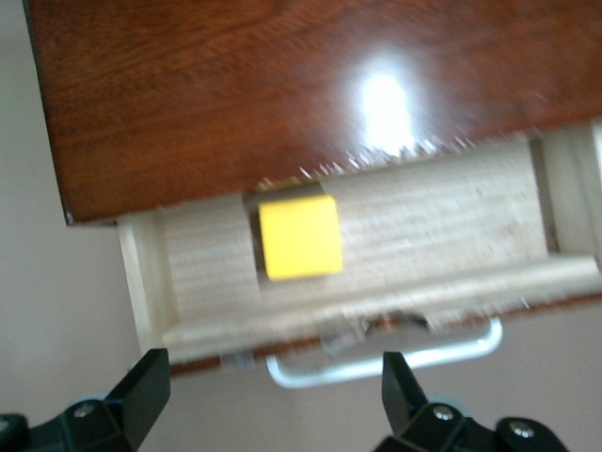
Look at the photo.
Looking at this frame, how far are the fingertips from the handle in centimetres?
10.3cm
